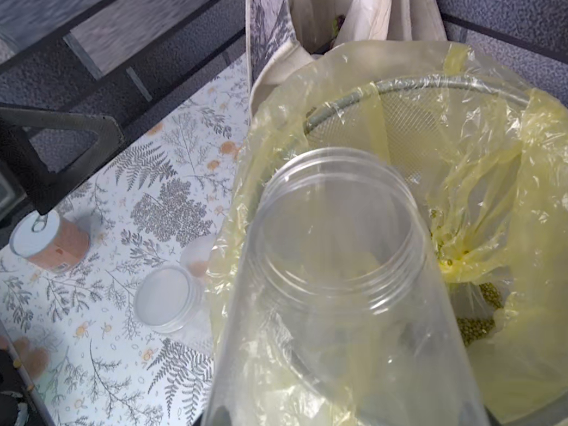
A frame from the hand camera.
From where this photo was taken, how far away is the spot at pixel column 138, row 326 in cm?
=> 54.9 cm
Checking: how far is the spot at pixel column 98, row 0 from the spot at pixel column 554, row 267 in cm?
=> 73.2 cm
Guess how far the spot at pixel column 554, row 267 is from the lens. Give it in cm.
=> 22.5 cm
